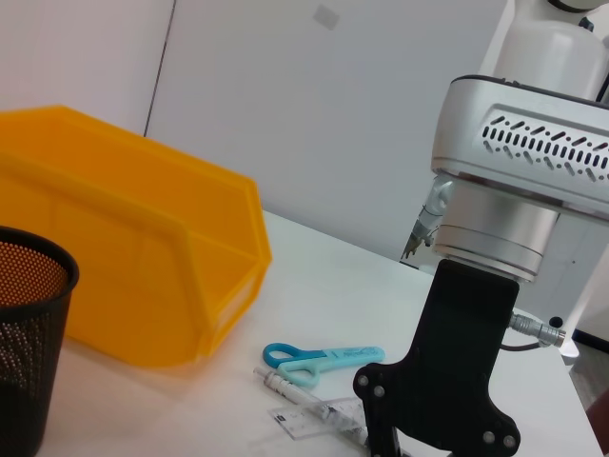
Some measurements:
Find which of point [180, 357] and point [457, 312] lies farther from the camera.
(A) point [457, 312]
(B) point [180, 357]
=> (B) point [180, 357]
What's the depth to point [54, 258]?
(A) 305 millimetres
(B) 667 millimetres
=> (A) 305 millimetres
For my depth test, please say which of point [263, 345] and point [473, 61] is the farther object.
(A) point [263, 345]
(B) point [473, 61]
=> (B) point [473, 61]
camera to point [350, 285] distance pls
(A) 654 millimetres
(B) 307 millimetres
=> (A) 654 millimetres
